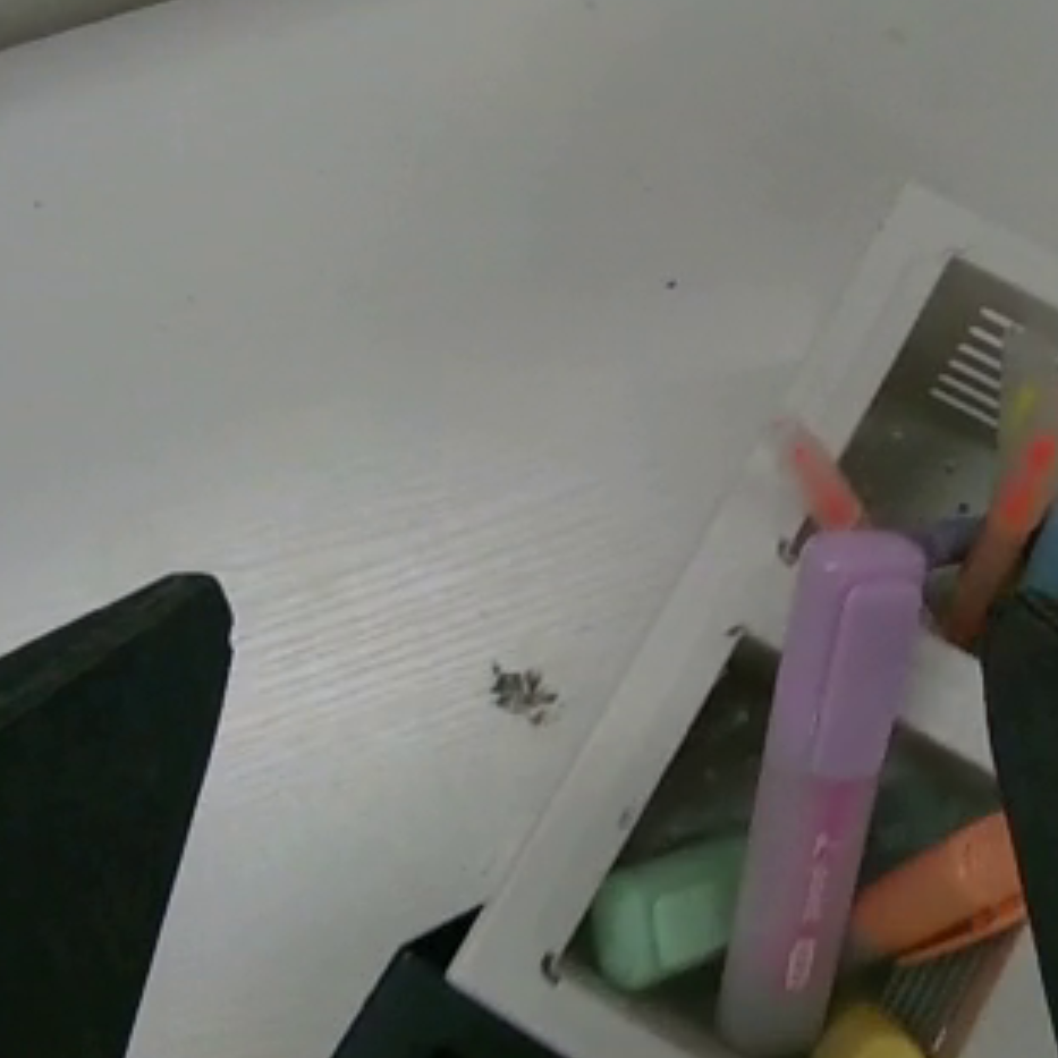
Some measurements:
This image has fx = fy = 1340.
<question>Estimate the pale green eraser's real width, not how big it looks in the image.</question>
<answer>about 30 mm</answer>
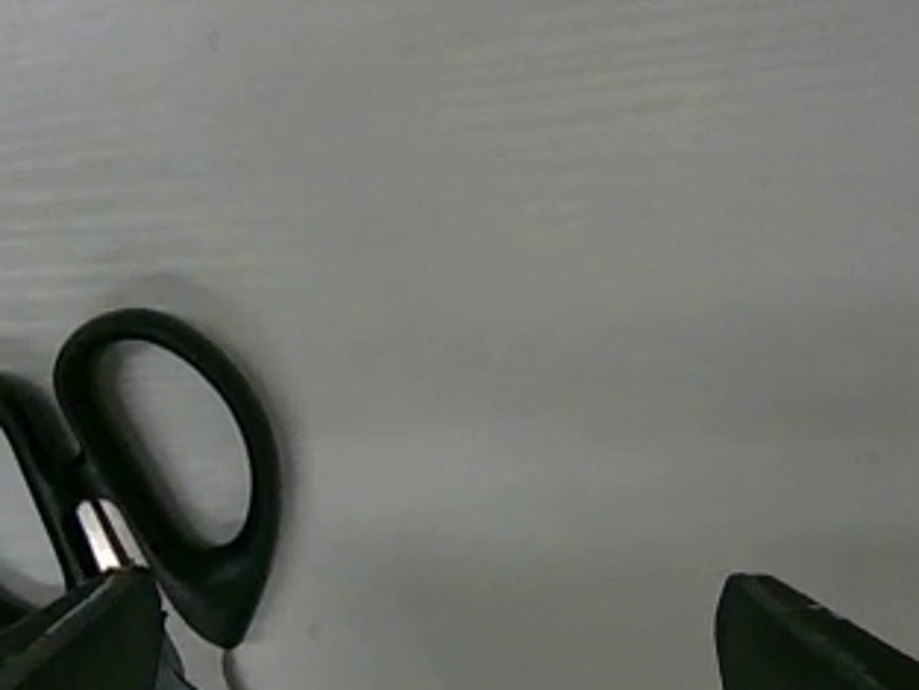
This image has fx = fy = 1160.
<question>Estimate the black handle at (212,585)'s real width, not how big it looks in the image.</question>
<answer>about 29 mm</answer>
